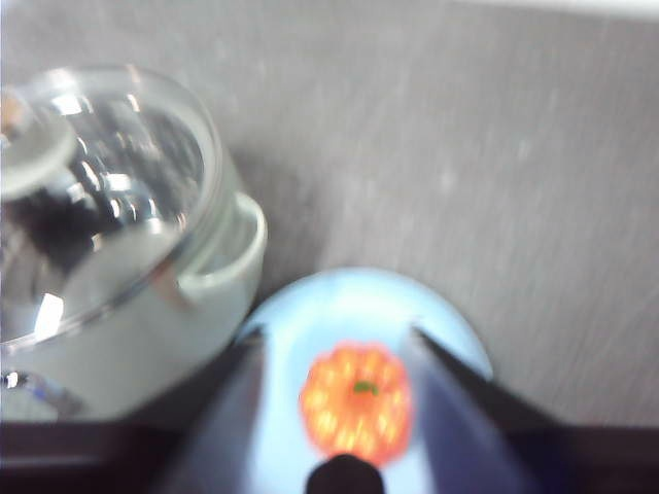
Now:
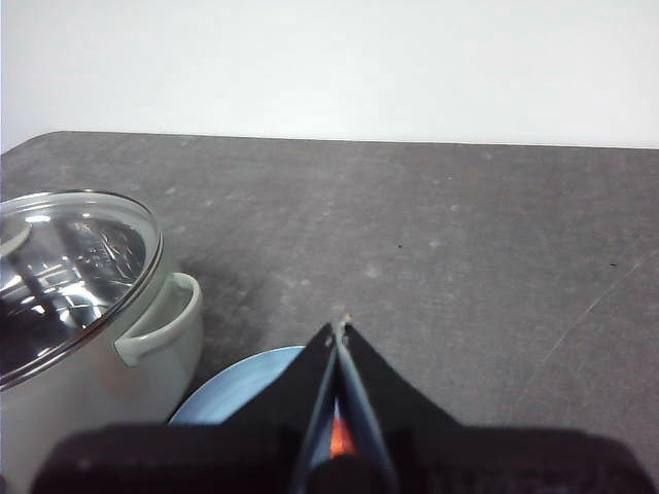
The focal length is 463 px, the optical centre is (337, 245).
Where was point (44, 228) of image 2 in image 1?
[88, 115]
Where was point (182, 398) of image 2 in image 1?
[245, 315]
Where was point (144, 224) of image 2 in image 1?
[198, 123]
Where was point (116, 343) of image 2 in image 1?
[182, 283]
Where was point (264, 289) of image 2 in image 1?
[325, 189]
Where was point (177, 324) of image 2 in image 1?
[246, 268]
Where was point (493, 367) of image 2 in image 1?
[574, 314]
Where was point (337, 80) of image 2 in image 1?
out of view
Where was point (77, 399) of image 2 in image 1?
[145, 335]
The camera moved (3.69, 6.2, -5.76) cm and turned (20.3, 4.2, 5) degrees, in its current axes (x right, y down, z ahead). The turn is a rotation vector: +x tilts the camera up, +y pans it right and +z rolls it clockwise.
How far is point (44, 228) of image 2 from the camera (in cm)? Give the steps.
Match in image 1: (88, 115)
Lens distortion: small
Without the rotation = (88, 115) rotated by (-20.3, -4.2, -5) degrees = (46, 304)
Shift in y = 304 - 228 = 76 px
Pixels from centre = 304 - 245 = 59 px
Depth = (focal length · move down - pixels from centre · move ahead) / shift = (463 · 6.2 - 59 · (-5.76)) / 76 = (2870.6 - (-339.84)) / 76 = 3210.44 / 76 = 42.2 cm
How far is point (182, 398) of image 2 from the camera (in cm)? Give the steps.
Match in image 1: (245, 315)
Lens distortion: small
Without the rotation = (245, 315) rotated by (-20.3, -4.2, -5) degrees = (209, 515)
Shift in y = 515 - 398 = 117 px
Pixels from centre = 515 - 245 = 270 px
Depth = (focal length · move down - pixels from centre · move ahead) / shift = (463 · 6.2 - 270 · (-5.76)) / 117 = (2870.6 - (-1555.2)) / 117 = 4425.8 / 117 = 37.8 cm
